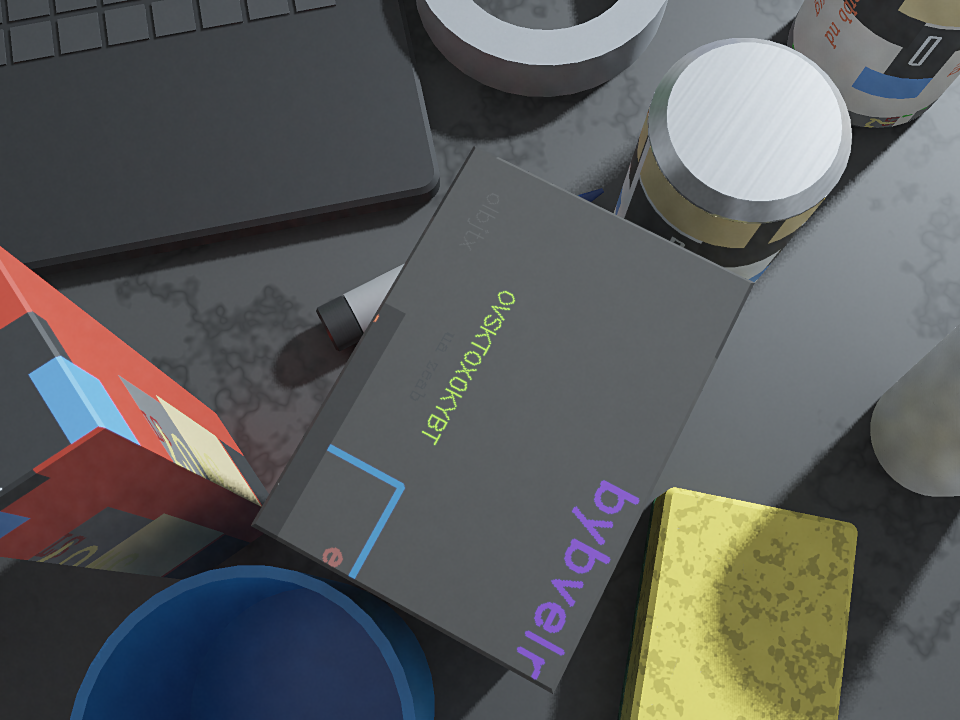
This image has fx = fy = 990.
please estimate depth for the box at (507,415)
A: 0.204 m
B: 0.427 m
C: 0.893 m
A
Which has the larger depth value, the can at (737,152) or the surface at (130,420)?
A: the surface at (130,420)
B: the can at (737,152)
B
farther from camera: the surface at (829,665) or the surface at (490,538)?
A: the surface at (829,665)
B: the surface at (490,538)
A
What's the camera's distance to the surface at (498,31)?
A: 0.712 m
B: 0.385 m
B
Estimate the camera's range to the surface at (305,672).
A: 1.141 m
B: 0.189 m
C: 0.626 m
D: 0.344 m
D
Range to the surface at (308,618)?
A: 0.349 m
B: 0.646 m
A
